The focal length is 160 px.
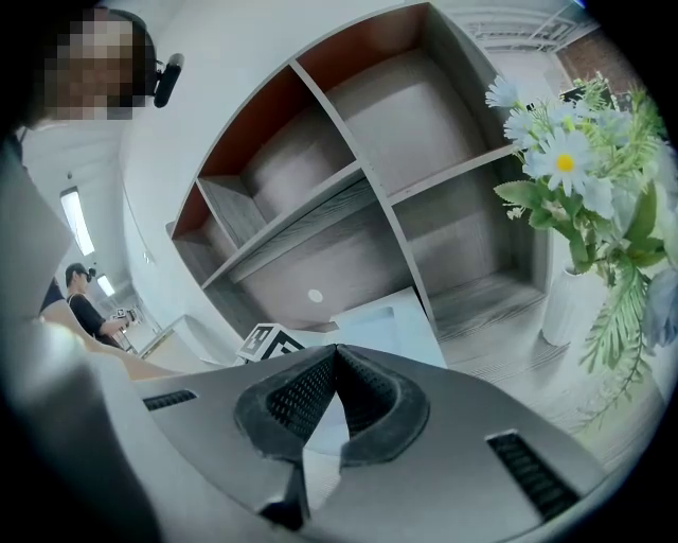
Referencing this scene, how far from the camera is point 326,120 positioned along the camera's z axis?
0.270 metres

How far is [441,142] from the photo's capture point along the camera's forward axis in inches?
9.48

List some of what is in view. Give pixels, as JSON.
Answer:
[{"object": "person", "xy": [79, 287]}]

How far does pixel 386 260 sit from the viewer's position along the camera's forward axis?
1.252ft

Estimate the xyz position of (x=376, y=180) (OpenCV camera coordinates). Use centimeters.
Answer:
(5.0, -11.8, 19.7)

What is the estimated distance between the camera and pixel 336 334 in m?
0.458

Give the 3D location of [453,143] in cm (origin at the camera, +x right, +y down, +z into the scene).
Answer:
(23.1, -25.2, 23.3)

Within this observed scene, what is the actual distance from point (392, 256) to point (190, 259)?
66.3 cm

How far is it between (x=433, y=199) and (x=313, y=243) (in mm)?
303

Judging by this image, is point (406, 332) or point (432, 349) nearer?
point (432, 349)

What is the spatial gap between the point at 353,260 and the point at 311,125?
333 millimetres

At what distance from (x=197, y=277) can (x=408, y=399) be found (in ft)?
2.192

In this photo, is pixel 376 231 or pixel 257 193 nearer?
pixel 376 231

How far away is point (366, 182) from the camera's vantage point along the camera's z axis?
30.1 cm

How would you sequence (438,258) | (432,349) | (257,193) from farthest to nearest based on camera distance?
(257,193) → (438,258) → (432,349)

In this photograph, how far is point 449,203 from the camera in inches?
11.32

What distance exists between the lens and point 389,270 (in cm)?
39.2

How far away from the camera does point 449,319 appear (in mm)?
298
